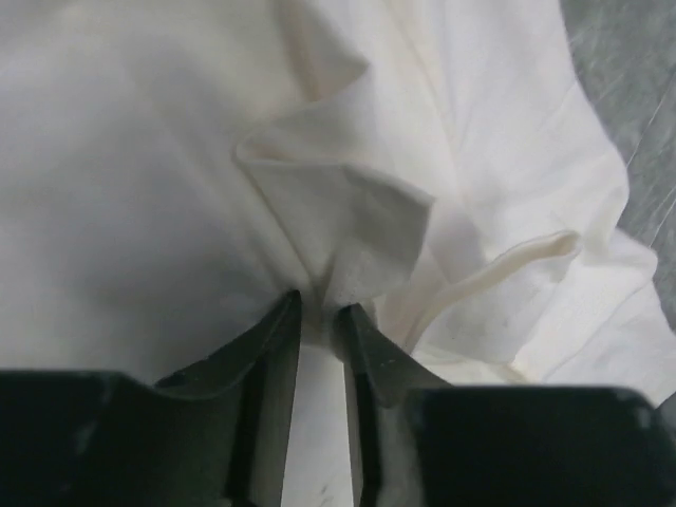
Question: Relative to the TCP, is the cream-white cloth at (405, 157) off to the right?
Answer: Yes.

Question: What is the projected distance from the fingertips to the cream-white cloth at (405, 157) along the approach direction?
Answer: 5.3cm.

